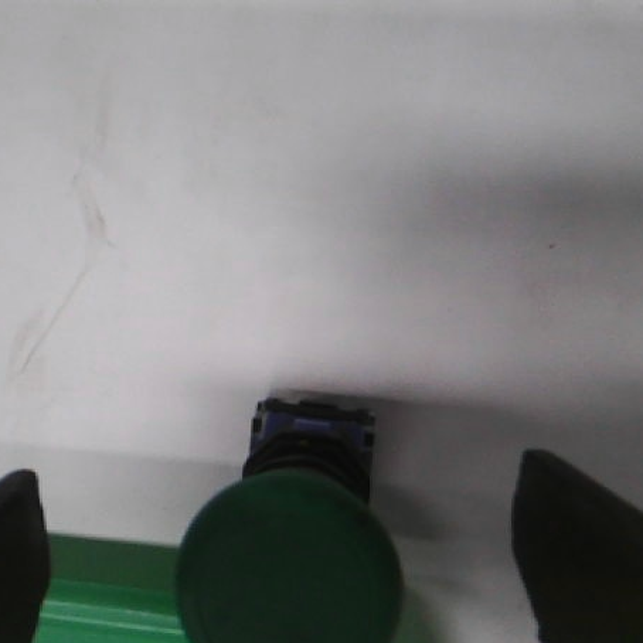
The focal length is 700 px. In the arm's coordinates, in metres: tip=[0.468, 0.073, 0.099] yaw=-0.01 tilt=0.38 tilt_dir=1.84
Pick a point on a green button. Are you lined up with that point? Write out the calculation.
Green button: pixel (292, 587)
Where the gripper would land: (293, 508)
Error right in the picture ≈ -0.001 m
Error up in the picture ≈ -0.014 m
Picture right, in the arm's axes = (cos(yaw), sin(yaw)) = (cos(-0.01), sin(-0.01)) = (1.000, -0.010)
Picture up, in the arm's axes = (-sin(yaw), cos(yaw)) = (0.010, 1.000)
Move = error right * picture right + error up * picture up = -0.001 * (1.000, -0.010) + (-0.014) * (0.010, 1.000) = (-0.001, -0.014) m
Goal = tip + move = (0.468, 0.073) + (-0.001, -0.014) = (0.467, 0.059) m
Distance to move = sqrt((-0.001)^2 + (-0.014)^2) = 0.014 m
Lined up (within 0.02 m)? 0.014 < 0.02, so yes
